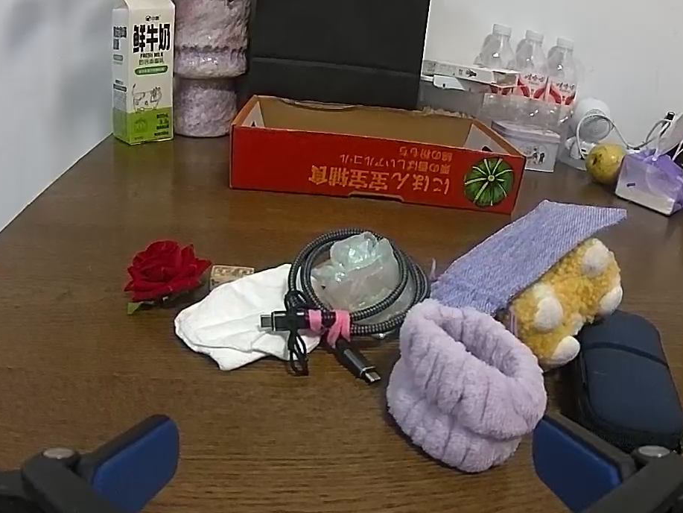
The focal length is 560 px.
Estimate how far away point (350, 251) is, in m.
0.362
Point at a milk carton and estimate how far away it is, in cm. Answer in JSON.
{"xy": [142, 19], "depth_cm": 66.8}
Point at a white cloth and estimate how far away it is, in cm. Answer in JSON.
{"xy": [220, 325], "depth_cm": 33.6}
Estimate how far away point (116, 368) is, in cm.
30.4
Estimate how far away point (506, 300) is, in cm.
33.1
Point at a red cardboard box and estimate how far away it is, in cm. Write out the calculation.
Pixel: (287, 147)
Opposite edges: (231, 140), (524, 167)
Apparent size = √((524 − 231)² + (167 − 140)²) = 294 px
True size ≈ 32.7 cm
Depth = focal length × true size ÷ apparent size = 560 × 32.7 ÷ 294 = 62.3 cm
